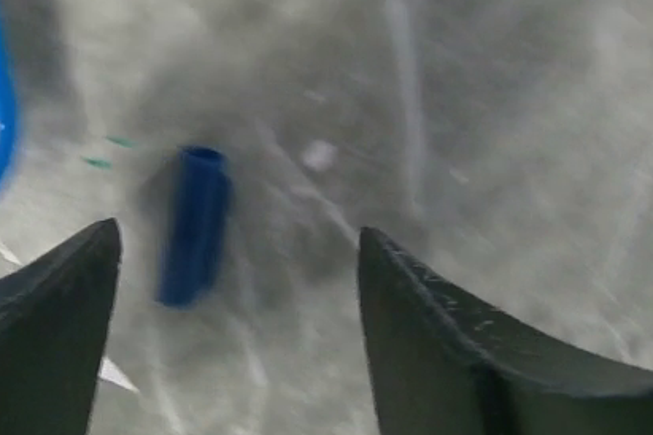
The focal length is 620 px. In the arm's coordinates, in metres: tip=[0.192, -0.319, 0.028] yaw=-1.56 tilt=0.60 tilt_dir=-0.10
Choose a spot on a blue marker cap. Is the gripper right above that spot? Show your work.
Blue marker cap: pixel (199, 200)
Spot straight below the gripper: (236, 212)
Gap right in the picture ≈ -0.009 m
Gap up in the picture ≈ 0.006 m
Picture right, in the arm's axes = (cos(yaw), sin(yaw)) = (cos(-1.56), sin(-1.56)) = (0.011, -1.000)
Picture up, in the arm's axes = (-sin(yaw), cos(yaw)) = (1.000, 0.011)
Move = gap right × picture right + gap up × picture up = -0.009 × (0.011, -1.000) + 0.006 × (1.000, 0.011) = (0.006, 0.009) m
Target = tip + move = (0.192, -0.319) + (0.006, 0.009) = (0.198, -0.310) m
Distance to move = √(0.006² + 0.009²) = 0.011 m
Lined up (within 0.02 m)? 0.011 < 0.02, so yes
